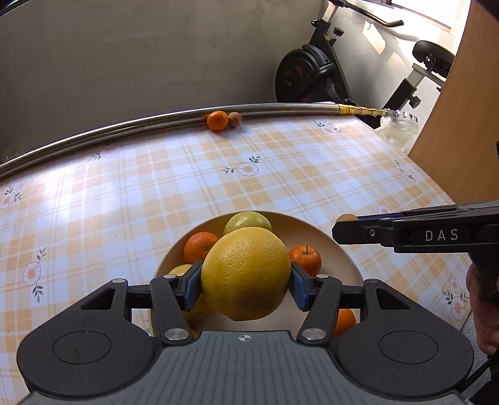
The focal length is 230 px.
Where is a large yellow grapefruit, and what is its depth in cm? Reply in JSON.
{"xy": [246, 274], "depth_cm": 10.7}
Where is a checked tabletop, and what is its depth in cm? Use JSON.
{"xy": [186, 174], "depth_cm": 31.1}
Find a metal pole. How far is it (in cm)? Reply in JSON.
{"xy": [124, 126], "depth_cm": 34.4}
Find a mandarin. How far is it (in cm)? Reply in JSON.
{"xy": [218, 120], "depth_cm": 37.9}
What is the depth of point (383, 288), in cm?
8.2
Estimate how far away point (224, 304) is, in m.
0.108
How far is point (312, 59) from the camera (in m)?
1.010
